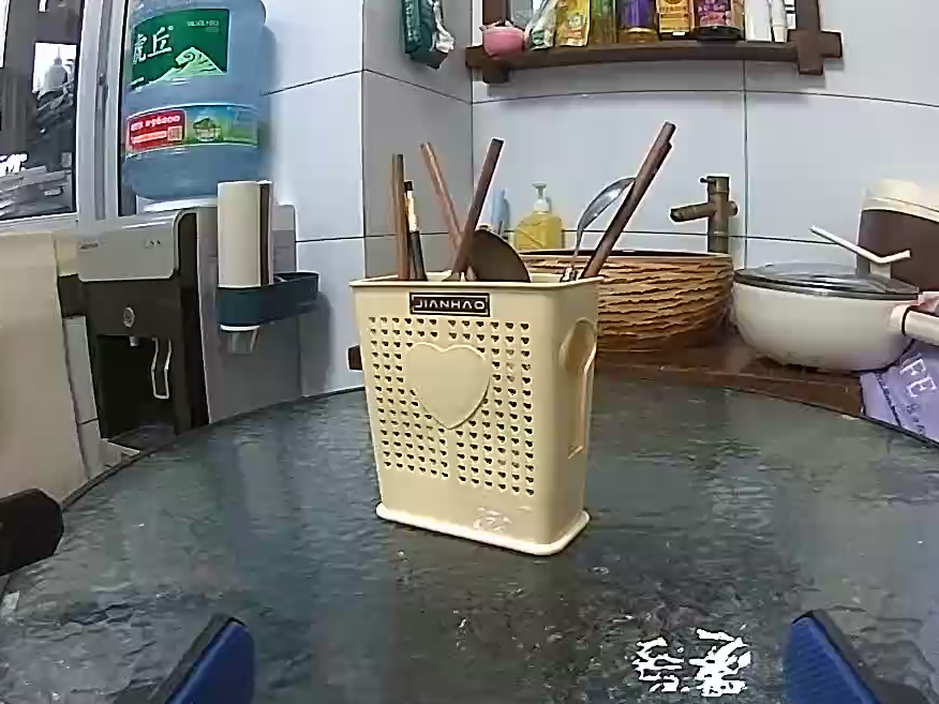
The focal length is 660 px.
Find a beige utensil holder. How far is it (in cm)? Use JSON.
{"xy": [477, 375], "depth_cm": 36.4}
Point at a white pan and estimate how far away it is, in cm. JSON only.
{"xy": [847, 321], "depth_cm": 77.3}
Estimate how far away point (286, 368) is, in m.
1.174
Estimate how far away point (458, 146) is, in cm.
132.1
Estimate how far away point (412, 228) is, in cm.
43.8
